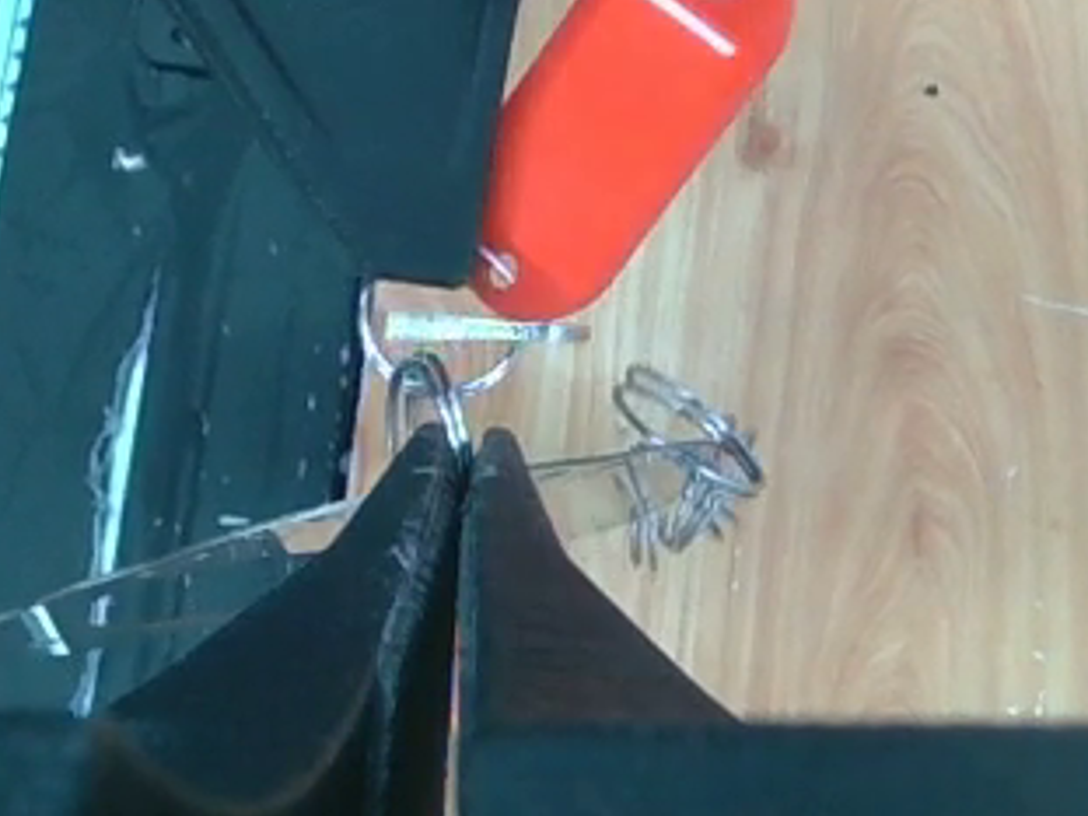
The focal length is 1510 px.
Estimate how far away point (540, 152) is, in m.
0.15
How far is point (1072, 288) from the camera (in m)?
0.47
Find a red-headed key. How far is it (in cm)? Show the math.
Location: (655, 57)
Endpoints: (541, 55), (697, 167)
Size in the image = sqrt((697 - 541)^2 + (167 - 55)^2) = 192 px
Physical size: about 1.9 cm
Distance from the camera = focal length * physical size / size in the image = 1510 * 1.9 / 192 = 14.9 cm
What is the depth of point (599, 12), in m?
0.15
